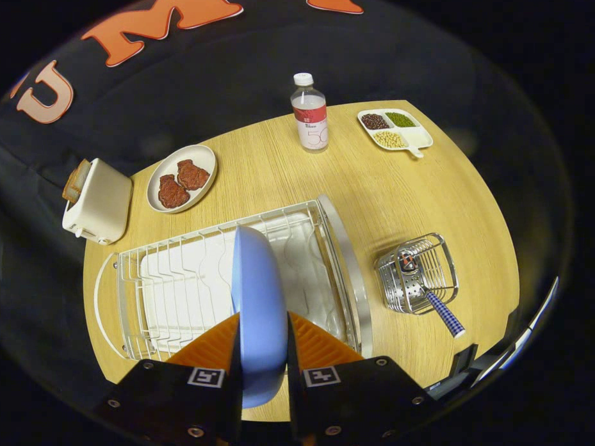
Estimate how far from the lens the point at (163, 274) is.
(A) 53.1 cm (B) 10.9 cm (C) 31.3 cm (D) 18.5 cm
(C) 31.3 cm
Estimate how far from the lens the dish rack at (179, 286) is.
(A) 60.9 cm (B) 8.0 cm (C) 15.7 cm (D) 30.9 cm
(D) 30.9 cm
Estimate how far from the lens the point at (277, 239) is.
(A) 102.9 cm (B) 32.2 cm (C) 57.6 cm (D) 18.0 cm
(B) 32.2 cm
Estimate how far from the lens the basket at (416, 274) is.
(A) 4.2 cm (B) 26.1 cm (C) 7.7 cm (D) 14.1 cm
(B) 26.1 cm
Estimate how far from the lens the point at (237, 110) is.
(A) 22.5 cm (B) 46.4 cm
(B) 46.4 cm
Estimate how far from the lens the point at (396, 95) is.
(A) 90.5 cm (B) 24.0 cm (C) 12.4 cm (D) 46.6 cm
(D) 46.6 cm
